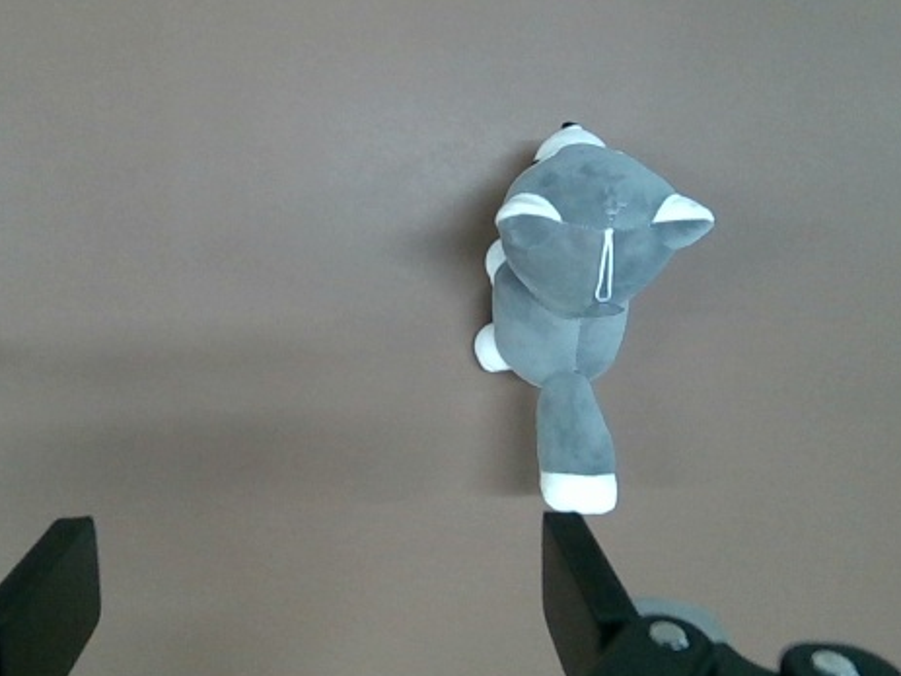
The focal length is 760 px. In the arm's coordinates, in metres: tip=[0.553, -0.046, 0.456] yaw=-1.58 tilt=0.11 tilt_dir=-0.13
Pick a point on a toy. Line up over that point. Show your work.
Toy: at (588, 223)
Going straight down, the gripper lands at: (346, 317)
Offset right in the image ≈ 0.156 m
Offset up in the image ≈ 0.072 m
Image right, in the arm's axes = (cos(yaw), sin(yaw)) = (cos(-1.58), sin(-1.58)) = (-0.009, -1.000)
Image up, in the arm's axes = (-sin(yaw), cos(yaw)) = (1.000, -0.009)
Move = offset right × image right + offset up × image up = 0.156 × (-0.009, -1.000) + 0.072 × (1.000, -0.009) = (0.071, -0.157) m
Goal = tip + move = (0.553, -0.046) + (0.071, -0.157) = (0.624, -0.203) m
Length of the move = √(0.071² + (-0.157)²) = 0.172 m
Lined up before moving (within 0.02 m)? 0.172 ≥ 0.02, so no
